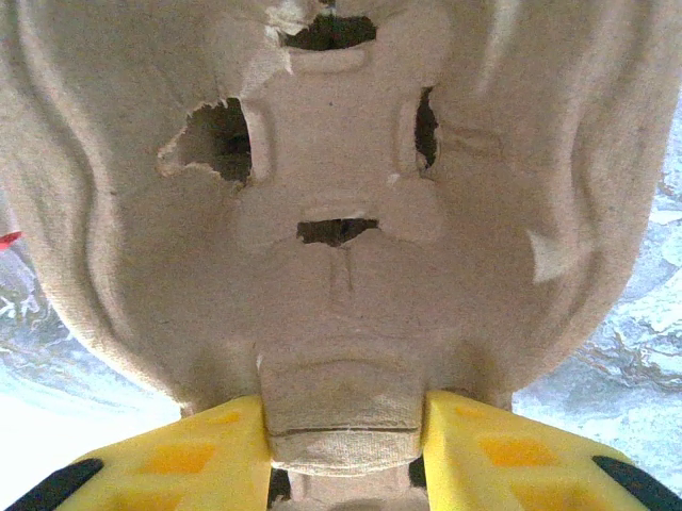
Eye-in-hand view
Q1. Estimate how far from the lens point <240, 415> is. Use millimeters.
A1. 79

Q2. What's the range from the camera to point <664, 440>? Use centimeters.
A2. 18.5

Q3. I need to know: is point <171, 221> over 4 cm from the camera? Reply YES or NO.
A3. YES

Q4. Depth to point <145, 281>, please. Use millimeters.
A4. 85

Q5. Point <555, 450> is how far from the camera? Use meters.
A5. 0.065

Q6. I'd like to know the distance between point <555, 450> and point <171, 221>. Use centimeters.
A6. 8.4

